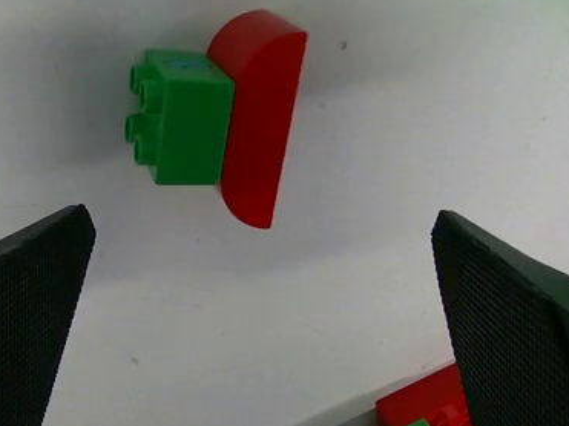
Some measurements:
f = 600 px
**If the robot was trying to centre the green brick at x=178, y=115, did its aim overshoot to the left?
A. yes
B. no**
B.

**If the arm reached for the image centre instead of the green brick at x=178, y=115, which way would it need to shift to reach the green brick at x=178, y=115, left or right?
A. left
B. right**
A.

